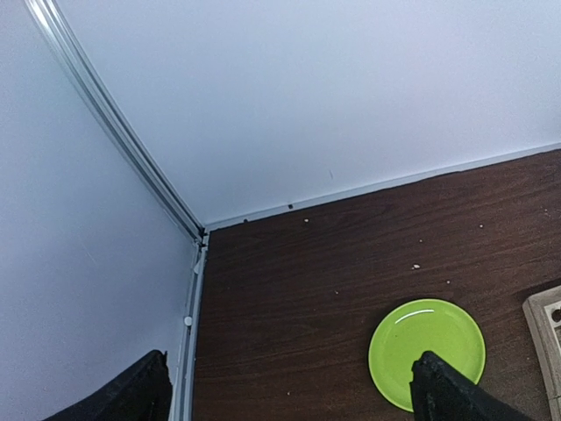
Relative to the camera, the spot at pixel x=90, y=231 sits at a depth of 34 centimetres.
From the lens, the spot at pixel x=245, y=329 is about 43 centimetres away.
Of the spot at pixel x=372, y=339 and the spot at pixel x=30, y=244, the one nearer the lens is the spot at pixel x=30, y=244.
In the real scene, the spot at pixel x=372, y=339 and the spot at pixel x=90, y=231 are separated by 40 centimetres, point to point.
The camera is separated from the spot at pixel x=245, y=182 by 56 centimetres.
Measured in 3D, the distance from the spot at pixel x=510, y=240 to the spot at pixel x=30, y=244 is 66 centimetres.
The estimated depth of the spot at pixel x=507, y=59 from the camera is 36 centimetres.
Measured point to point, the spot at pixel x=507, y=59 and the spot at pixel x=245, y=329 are 63 centimetres apart.
